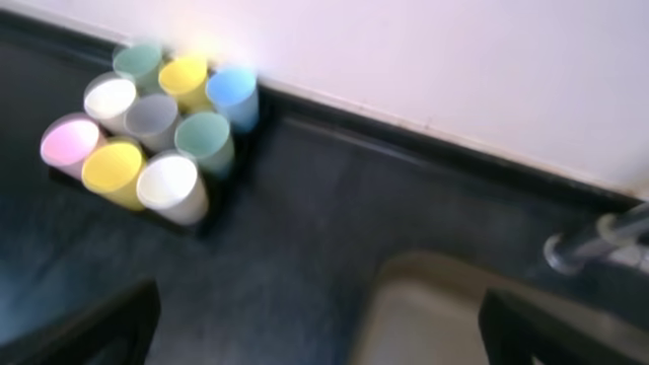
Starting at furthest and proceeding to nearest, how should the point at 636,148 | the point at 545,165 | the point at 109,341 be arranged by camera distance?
the point at 545,165, the point at 636,148, the point at 109,341

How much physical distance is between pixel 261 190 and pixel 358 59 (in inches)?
9.09

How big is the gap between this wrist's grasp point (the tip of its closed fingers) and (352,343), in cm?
34.0

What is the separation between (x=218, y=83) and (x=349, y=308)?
14.59 inches

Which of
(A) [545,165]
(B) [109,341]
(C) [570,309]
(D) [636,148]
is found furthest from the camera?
(A) [545,165]

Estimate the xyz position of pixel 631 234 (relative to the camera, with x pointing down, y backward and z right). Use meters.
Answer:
(0.051, -0.342, 0.320)

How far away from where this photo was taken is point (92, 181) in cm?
41.7

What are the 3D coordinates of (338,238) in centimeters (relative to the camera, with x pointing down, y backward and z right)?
(7.3, -46.1, 2.1)

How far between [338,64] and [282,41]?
0.08 metres

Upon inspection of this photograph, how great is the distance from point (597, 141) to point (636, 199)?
120 millimetres

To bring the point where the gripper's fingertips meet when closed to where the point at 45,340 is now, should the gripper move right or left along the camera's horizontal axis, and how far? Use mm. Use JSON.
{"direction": "left", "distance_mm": 55}

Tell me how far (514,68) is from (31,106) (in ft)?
2.53

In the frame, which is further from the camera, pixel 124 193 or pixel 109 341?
pixel 124 193

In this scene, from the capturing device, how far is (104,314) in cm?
7.5

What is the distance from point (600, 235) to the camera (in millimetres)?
362

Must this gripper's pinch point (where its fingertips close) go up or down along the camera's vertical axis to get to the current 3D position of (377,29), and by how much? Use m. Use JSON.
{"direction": "up", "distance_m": 0.211}

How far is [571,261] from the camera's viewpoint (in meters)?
0.41

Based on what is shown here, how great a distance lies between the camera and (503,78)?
372 mm

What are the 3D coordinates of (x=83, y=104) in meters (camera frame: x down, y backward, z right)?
(-0.146, -0.594, -0.431)

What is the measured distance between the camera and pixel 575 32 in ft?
1.01

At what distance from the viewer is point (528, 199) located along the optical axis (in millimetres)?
482

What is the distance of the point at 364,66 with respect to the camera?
17.06 inches

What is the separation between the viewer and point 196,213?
43.4 cm

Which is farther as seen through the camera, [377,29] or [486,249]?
[486,249]

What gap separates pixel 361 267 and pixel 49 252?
17.22 inches

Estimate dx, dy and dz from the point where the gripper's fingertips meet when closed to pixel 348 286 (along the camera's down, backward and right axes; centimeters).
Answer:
(10.0, -33.0, 3.3)
